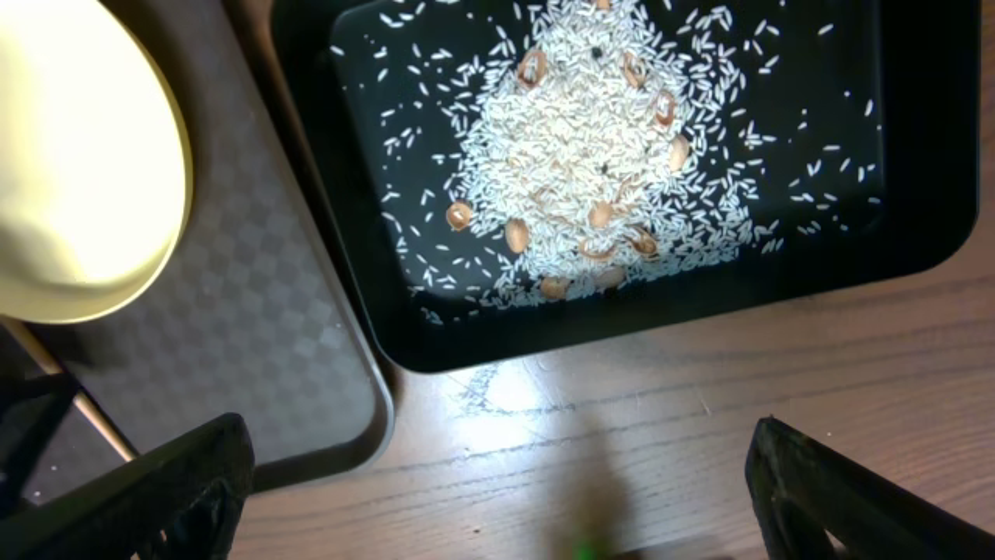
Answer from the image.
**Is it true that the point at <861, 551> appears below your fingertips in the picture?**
Yes.

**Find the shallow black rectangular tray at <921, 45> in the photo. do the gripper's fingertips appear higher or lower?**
The gripper's fingertips are lower in the photo.

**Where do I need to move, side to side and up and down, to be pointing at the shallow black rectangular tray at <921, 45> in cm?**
Roughly 18.2 centimeters right and 7.2 centimeters up.

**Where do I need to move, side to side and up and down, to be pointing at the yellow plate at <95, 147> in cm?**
Roughly 21.2 centimeters left and 2.4 centimeters up.

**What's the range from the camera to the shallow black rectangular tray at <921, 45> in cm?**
Close to 21.3 centimeters.

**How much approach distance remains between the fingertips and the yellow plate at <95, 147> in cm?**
About 19.7 centimeters.

